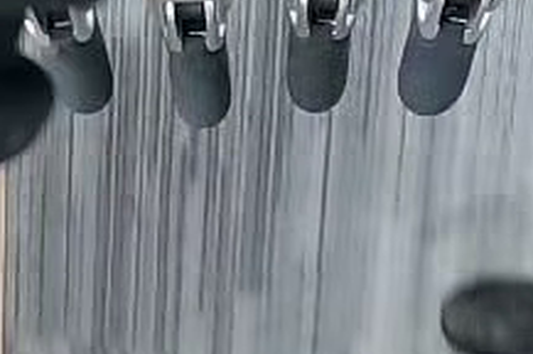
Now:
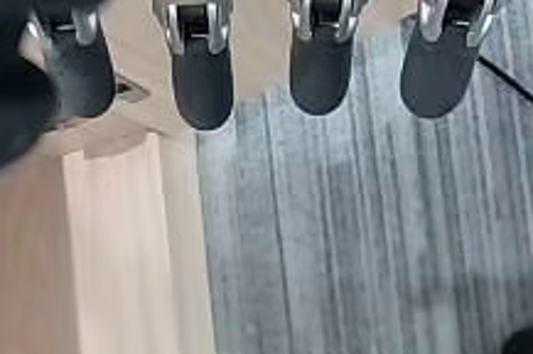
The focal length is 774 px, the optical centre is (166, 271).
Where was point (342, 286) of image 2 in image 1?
[118, 172]
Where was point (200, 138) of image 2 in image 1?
hidden
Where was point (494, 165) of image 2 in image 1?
[252, 84]
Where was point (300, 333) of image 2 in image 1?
[80, 208]
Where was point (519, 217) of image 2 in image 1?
[262, 135]
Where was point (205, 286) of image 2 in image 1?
hidden
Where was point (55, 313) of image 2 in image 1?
out of view
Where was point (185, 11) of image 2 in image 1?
on the gripper
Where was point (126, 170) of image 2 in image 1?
out of view
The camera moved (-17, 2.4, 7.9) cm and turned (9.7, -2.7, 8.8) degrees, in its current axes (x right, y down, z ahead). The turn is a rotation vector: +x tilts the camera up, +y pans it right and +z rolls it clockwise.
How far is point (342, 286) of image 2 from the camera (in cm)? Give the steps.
Same point in image 1: (118, 172)
Lens distortion: small
Without the rotation = (118, 172) rotated by (-9.7, 2.7, -8.8) degrees = (150, 309)
Disparity in x = 150 - 342 = -192 px
Pixels from centre = 150 - 166 = -16 px
Depth = (focal length · move right - pixels from centre · move ahead) / disparity = (774 · (-17) - (-16) · 7.9) / (-192) = (-13158 - (-126.4)) / (-192) = -13031.6 / (-192) = 67.9 cm
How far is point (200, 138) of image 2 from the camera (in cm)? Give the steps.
Same point in image 1: hidden, so can't triangulate
Depth by eye ≈ 76.0 cm
